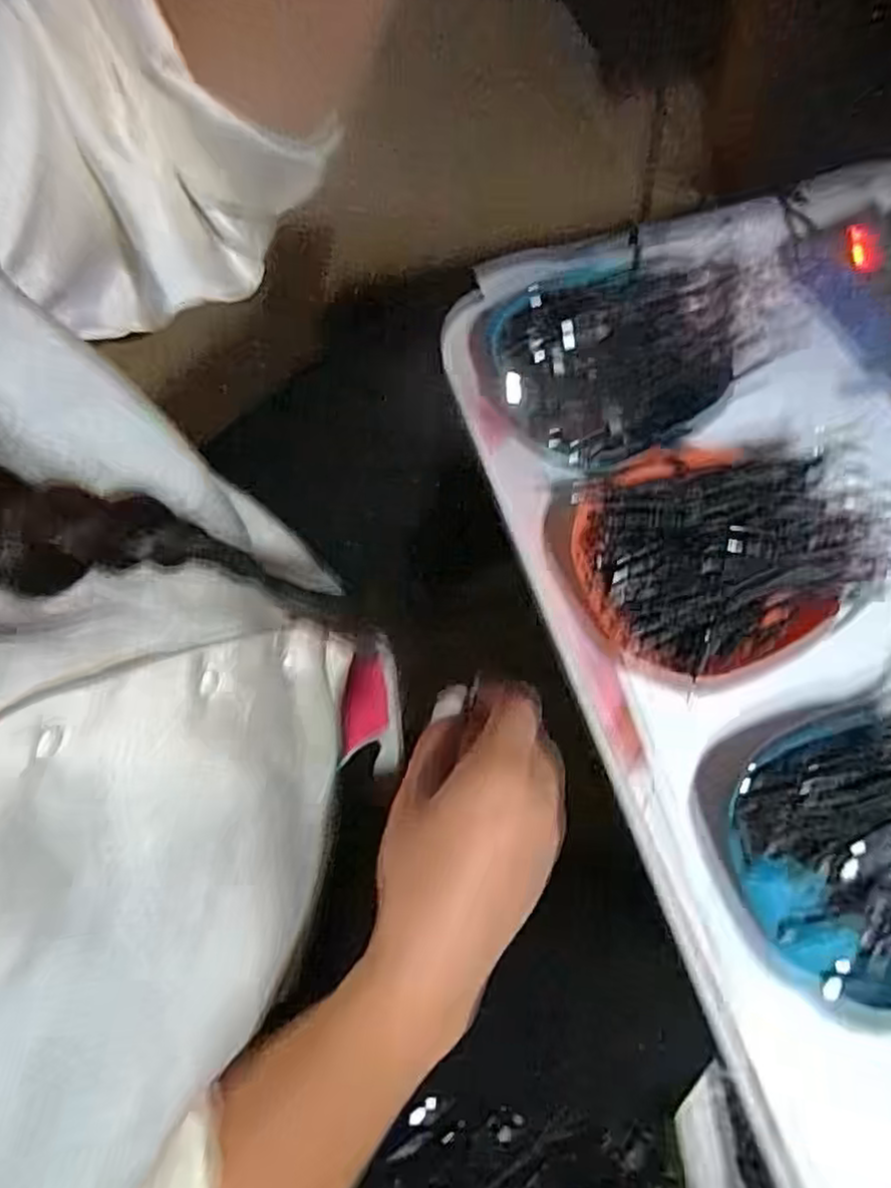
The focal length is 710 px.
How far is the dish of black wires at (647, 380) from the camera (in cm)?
45.6
